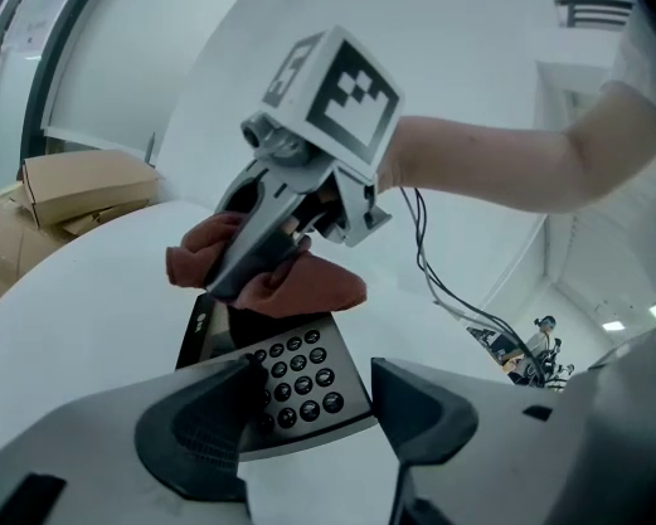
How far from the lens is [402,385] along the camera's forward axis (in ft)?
0.245

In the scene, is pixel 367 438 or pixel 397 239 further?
pixel 397 239

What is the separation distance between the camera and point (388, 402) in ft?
0.270

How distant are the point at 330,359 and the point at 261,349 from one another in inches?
1.71

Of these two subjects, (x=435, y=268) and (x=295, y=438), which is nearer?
(x=295, y=438)

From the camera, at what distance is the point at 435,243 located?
0.785 metres

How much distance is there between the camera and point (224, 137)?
38.3 centimetres

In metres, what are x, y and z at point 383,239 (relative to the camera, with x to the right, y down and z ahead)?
(0.203, -0.083, 0.690)

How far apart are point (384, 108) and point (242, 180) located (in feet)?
0.391

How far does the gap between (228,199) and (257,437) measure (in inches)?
6.74

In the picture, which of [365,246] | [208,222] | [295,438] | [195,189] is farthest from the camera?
[365,246]

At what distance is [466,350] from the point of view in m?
0.495

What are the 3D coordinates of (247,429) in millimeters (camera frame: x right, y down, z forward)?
(-44, 96, 80)

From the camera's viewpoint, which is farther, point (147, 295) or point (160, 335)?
point (147, 295)

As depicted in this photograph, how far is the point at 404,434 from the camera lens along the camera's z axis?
68 millimetres

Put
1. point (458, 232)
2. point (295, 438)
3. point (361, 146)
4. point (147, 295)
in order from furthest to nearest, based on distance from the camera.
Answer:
point (458, 232) > point (147, 295) > point (361, 146) > point (295, 438)

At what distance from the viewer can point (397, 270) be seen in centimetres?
78.9

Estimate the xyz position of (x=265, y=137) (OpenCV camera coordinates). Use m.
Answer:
(-0.041, -0.087, 0.114)

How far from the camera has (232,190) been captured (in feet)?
0.480

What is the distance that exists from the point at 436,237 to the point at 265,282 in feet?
2.726

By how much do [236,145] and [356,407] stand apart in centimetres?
54.6

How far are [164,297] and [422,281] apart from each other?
963mm

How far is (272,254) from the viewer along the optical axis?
0.412 ft
